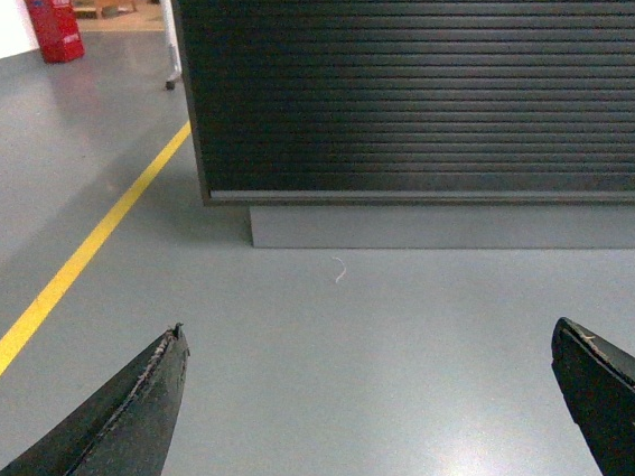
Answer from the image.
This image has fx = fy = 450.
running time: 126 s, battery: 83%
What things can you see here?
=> I can see a grey floor, a yellow line, a large black ridged structure with a grey base, a red object in the background, and two black gripper fingers.
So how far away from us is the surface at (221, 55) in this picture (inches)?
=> 34.3
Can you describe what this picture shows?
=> A gripper's two black fingers reach over a shiny grey floor towards a big black ridged structure, with a yellow line running along the left and something red in the far corner.
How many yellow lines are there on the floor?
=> There is one yellow line on the floor.
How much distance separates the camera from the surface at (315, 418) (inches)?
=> 29.2
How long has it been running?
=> 126 seconds
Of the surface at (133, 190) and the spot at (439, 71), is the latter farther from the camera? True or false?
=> false
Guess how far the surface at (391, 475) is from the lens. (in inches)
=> 26.0
